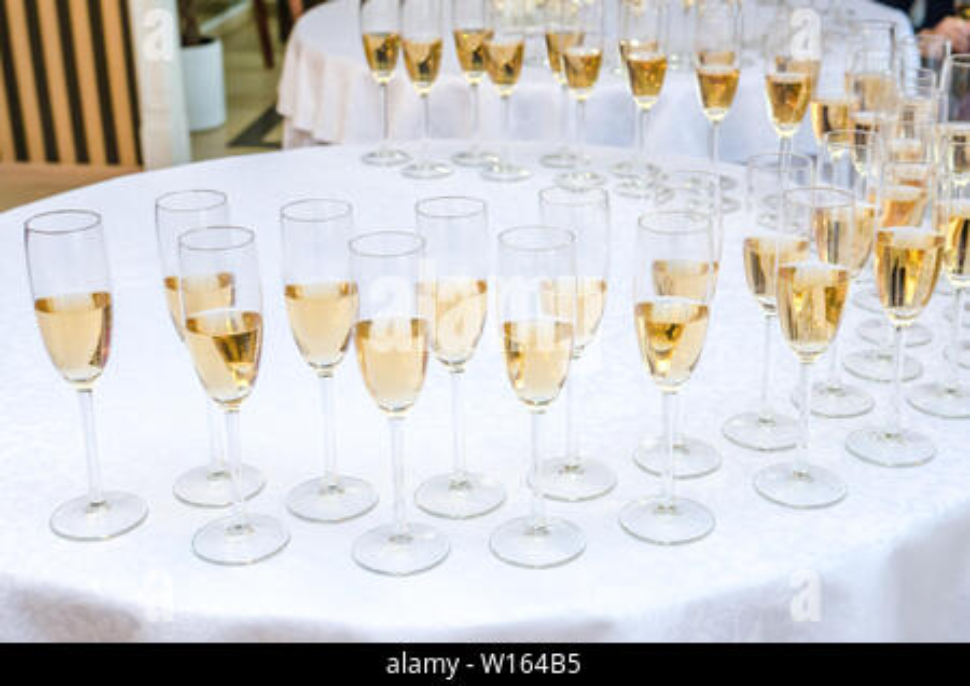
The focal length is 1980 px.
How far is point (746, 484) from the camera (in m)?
1.366
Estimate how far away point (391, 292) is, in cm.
124.5
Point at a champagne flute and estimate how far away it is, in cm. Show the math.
Location: (393, 382)
Endpoints: (384, 231), (402, 572)
Span in the image = sqrt((402 - 384)^2 + (572 - 231)^2) = 341 px
True span: about 21.4 cm
Distance = focal length * true span / span in the image = 1980 * 21.4 / 341 = 124.3 cm
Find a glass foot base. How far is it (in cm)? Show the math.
Location: (402, 549)
Endpoints: (354, 553), (449, 546)
Span in the image = sqrt((449 - 354)^2 + (553 - 546)^2) = 95 px
True span: about 6.1 cm
Distance = focal length * true span / span in the image = 1980 * 6.1 / 95 = 127.1 cm
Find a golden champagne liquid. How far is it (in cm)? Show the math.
Location: (811, 305)
Endpoints: (807, 361), (815, 264)
Span in the image = sqrt((815 - 807)^2 + (361 - 264)^2) = 97 px
True span: about 6.5 cm
Distance = focal length * true span / span in the image = 1980 * 6.5 / 97 = 132.7 cm
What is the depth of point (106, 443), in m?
1.438
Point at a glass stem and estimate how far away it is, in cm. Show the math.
Location: (397, 475)
Endpoints: (395, 417), (402, 536)
Span in the image = sqrt((402 - 395)^2 + (536 - 417)^2) = 119 px
True span: about 7.7 cm
Distance = focal length * true span / span in the image = 1980 * 7.7 / 119 = 128.1 cm
